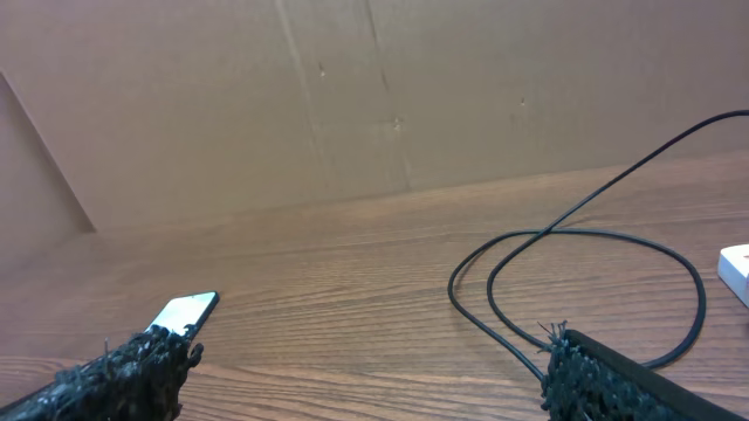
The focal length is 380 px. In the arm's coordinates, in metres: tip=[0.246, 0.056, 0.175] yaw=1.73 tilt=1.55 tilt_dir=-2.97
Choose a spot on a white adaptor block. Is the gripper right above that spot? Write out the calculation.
White adaptor block: at (734, 255)
Spot straight below the gripper: below the image
Error right in the image ≈ 0.252 m
Error up in the image ≈ 0.182 m
Image right, in the arm's axes = (cos(yaw), sin(yaw)) = (cos(1.73), sin(1.73)) = (-0.159, 0.987)
Image up, in the arm's axes = (-sin(yaw), cos(yaw)) = (-0.987, -0.159)
Move = error right × image right + error up × image up = 0.252 × (-0.159, 0.987) + 0.182 × (-0.987, -0.159) = (-0.220, 0.220) m
Target = tip + move = (0.246, 0.056) + (-0.220, 0.220) = (0.026, 0.276) m
Distance to move = √((-0.220)² + 0.220²) = 0.311 m
Lined up (within 0.02 m)? 0.311 ≥ 0.02, so no
